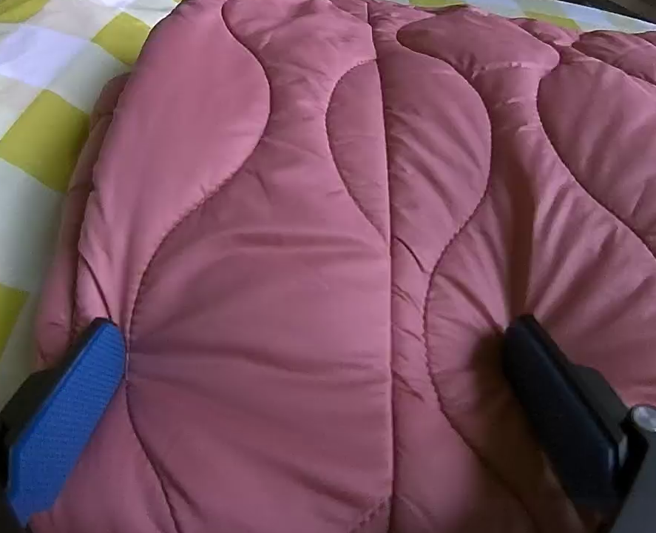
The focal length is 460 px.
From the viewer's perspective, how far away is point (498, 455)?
0.311 feet

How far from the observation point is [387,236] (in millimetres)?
121

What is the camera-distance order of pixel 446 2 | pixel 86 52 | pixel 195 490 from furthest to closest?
pixel 446 2, pixel 86 52, pixel 195 490

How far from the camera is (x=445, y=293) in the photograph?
0.378 ft

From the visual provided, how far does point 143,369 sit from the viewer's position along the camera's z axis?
106 mm

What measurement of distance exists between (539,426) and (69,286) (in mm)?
126

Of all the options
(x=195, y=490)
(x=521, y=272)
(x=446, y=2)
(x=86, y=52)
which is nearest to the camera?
(x=195, y=490)

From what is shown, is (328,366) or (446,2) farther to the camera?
(446,2)

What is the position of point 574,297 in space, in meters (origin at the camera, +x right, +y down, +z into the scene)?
(0.065, 0.010, 0.110)

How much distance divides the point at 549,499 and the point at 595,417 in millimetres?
26

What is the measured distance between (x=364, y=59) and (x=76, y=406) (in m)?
0.152

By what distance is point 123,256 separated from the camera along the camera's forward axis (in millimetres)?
118

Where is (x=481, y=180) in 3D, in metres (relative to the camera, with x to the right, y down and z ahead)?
(0.047, -0.025, 0.133)

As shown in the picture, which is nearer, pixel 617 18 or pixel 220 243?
pixel 220 243

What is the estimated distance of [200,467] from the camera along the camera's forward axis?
0.301 feet

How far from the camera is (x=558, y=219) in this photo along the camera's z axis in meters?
0.119

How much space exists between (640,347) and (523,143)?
0.074 meters

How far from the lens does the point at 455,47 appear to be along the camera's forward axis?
168 mm

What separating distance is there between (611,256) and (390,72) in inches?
4.01

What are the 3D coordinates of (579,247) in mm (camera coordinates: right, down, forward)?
(71, -3, 115)

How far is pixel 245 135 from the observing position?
0.459 feet

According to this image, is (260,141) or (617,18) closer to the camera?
(260,141)

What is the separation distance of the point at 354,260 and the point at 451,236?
2.9 cm
